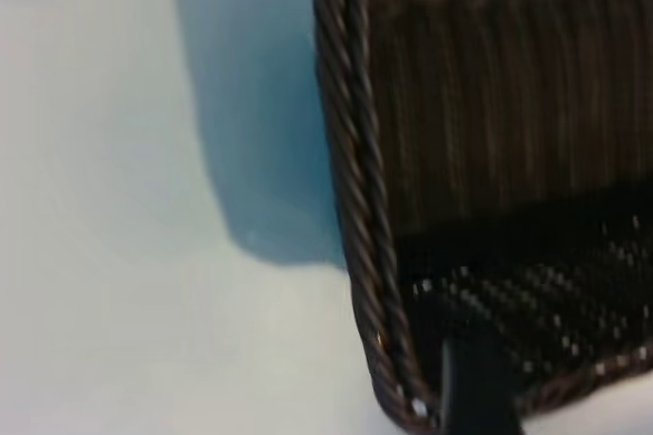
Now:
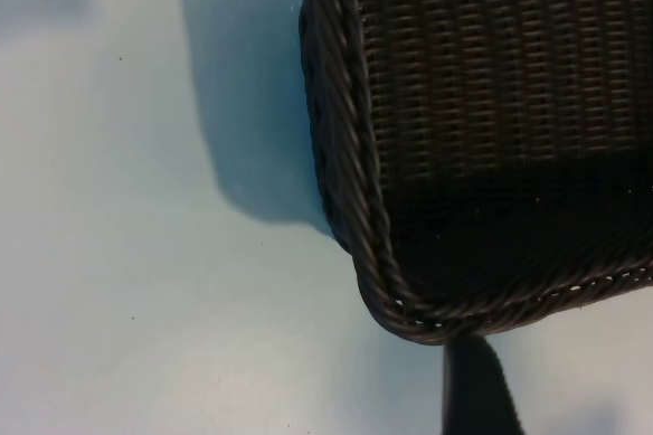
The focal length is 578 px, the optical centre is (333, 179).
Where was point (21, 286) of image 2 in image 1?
out of view
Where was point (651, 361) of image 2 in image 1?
out of view
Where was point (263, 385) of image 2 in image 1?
out of view
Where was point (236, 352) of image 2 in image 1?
out of view
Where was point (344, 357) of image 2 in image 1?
out of view
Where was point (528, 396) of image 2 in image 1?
out of view
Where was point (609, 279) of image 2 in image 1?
moved
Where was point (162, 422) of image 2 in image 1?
out of view
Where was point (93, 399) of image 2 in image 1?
out of view
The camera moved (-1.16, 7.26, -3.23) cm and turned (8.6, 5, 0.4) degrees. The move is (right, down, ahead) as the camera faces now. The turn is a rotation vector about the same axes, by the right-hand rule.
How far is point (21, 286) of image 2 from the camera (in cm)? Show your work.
In image 1: out of view, so can't triangulate
Depth ≈ 16.2 cm
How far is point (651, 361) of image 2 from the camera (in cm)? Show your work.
In image 1: out of view, so can't triangulate
Depth ≈ 27.1 cm
